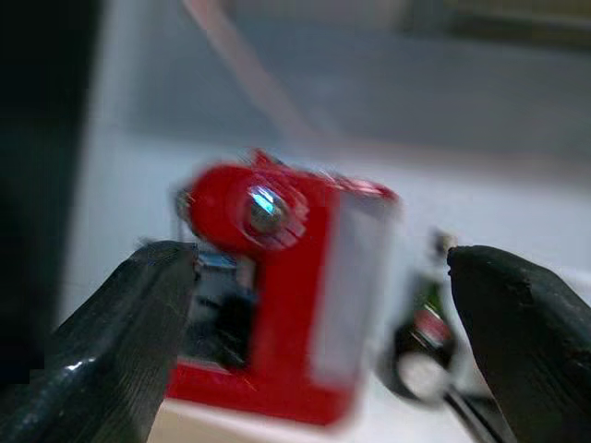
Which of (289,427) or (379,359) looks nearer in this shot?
(289,427)

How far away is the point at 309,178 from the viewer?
0.41 metres

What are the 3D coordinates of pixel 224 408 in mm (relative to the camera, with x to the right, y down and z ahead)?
(-76, 208, 403)

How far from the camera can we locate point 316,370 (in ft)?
1.30

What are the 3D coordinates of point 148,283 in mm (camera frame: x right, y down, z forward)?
(-28, 13, 71)

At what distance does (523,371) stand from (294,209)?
332 millimetres

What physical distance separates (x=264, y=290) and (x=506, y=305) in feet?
1.11

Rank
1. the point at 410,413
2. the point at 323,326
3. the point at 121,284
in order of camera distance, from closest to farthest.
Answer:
1. the point at 121,284
2. the point at 323,326
3. the point at 410,413

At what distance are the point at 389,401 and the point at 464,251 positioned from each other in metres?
0.48

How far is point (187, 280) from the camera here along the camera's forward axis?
92 millimetres

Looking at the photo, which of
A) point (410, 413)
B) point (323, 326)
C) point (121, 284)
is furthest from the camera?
point (410, 413)

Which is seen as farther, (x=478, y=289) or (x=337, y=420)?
(x=337, y=420)

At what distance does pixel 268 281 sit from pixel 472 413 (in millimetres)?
322

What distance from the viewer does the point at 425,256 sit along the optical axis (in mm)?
551

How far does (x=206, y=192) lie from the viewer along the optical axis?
1.322ft

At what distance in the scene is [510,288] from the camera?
0.242ft

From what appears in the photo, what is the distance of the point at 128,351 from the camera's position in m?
0.06

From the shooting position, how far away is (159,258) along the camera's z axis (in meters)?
0.08

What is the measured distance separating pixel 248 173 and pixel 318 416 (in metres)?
0.27

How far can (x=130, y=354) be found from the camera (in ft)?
0.21

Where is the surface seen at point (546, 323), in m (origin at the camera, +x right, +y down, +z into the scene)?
(0.043, 0.018, 0.064)

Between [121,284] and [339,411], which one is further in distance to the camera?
[339,411]

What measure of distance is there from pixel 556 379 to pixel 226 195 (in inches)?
14.17
